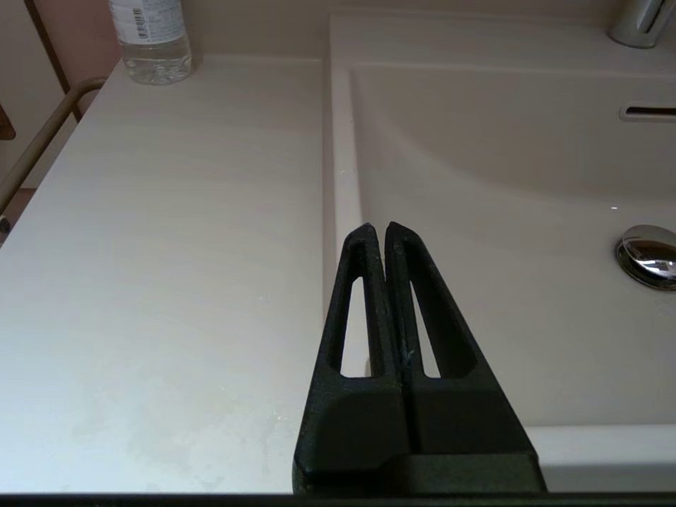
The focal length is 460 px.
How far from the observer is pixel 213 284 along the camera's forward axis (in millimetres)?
312

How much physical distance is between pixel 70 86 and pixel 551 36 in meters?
0.575

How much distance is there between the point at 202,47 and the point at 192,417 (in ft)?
1.435

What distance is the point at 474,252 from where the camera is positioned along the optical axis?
419mm

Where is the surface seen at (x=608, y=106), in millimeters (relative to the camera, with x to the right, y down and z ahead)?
(254, -138, 428)

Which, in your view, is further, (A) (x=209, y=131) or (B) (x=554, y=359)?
(A) (x=209, y=131)

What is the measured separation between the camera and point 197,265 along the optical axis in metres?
0.322

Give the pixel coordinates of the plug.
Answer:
(658, 257)

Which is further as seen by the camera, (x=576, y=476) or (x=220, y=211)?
(x=220, y=211)

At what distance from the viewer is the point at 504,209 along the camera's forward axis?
0.465 meters

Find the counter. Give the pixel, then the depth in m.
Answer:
[136, 282], 0.310 m

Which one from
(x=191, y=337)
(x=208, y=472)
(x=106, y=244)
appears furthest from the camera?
(x=106, y=244)

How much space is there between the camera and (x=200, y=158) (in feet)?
1.328

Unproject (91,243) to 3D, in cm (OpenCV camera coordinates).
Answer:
(-17.9, -0.7, 33.1)

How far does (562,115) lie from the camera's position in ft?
1.426

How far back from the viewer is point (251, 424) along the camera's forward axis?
0.813 feet

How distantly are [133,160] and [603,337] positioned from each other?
42.4cm

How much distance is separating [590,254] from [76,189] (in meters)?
0.461

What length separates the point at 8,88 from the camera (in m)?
0.584
